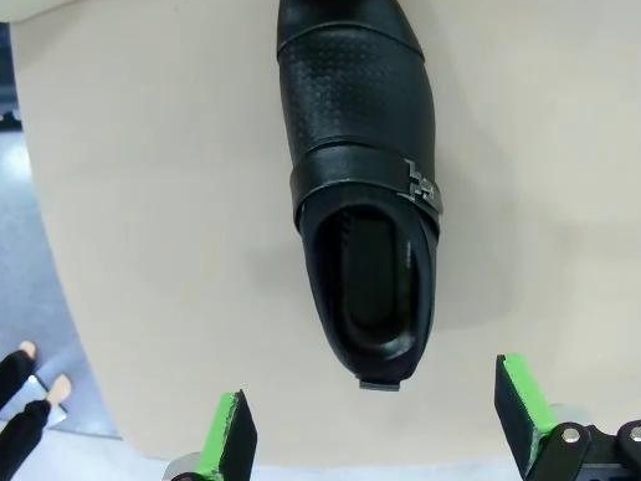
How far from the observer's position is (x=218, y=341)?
1.191 feet

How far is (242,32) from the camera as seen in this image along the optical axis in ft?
0.93

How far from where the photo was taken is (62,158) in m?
0.33

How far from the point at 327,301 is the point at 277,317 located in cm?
10.3

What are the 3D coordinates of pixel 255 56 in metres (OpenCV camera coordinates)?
(-0.043, -0.126, 0.289)

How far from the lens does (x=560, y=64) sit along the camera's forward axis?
26.7 cm

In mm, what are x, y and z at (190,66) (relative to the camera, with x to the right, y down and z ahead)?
(-90, -124, 294)

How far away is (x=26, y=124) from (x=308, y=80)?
25.6 centimetres

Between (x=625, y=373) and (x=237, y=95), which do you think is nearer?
(x=237, y=95)

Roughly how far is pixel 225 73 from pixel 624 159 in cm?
29.7

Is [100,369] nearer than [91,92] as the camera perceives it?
No

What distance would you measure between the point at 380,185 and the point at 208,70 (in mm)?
162

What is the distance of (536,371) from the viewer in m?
0.34

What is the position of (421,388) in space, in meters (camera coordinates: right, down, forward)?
(0.086, 0.123, 0.358)

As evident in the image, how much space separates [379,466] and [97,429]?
1.79 meters

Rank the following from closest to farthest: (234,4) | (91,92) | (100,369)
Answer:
(234,4) → (91,92) → (100,369)

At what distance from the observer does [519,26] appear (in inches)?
10.36

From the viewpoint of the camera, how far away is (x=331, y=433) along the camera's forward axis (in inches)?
15.07

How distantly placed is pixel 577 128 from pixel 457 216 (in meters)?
0.11

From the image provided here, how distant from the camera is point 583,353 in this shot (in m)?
0.33

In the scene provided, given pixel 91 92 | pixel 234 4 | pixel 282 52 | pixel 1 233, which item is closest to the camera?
pixel 282 52

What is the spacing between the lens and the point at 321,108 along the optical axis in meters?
0.23

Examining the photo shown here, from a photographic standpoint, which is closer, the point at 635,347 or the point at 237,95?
the point at 237,95
